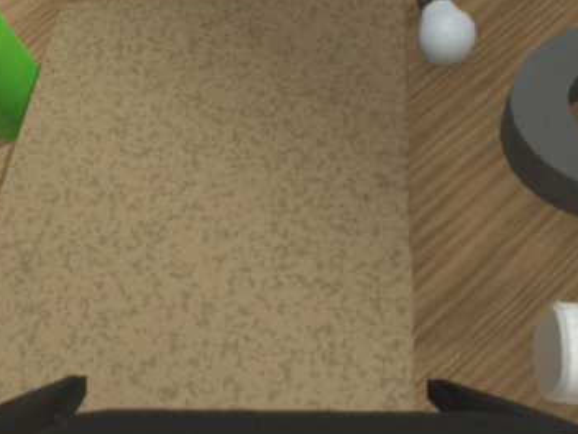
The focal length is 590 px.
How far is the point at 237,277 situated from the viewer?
17.7 centimetres

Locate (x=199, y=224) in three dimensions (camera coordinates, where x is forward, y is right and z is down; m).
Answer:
(0.186, -0.029, 0.002)

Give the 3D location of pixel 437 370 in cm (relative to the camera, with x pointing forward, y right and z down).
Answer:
(18.4, 4.4, 4.6)

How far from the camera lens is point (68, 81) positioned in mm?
221

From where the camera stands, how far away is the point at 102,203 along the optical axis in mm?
194

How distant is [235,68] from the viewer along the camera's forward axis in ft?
0.697

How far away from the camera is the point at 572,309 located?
0.158 meters

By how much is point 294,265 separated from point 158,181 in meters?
0.056

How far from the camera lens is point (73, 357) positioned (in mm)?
172

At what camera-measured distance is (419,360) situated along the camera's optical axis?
18.5cm

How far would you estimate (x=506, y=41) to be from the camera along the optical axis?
0.766 ft

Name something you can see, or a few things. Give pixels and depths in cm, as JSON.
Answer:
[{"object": "bulb", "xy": [442, 25], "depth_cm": 21.6}, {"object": "box", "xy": [204, 211], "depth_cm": 18.8}]
